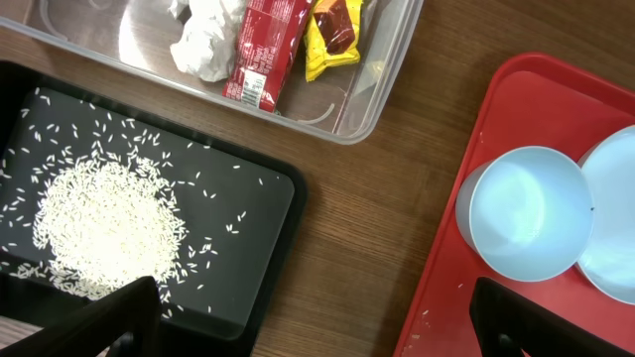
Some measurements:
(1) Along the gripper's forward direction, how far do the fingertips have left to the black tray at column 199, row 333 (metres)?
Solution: 0.130 m
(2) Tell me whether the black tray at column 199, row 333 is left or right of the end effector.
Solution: Left
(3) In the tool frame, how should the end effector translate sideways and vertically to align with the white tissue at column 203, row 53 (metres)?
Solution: 0.085 m left; 0.052 m up
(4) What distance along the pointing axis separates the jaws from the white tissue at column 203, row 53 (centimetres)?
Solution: 18.6 cm
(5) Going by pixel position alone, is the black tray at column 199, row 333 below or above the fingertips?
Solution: Below
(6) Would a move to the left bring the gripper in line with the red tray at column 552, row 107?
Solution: Nope
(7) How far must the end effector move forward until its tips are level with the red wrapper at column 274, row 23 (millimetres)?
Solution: 207 mm
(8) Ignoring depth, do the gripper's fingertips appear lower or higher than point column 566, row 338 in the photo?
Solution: Higher
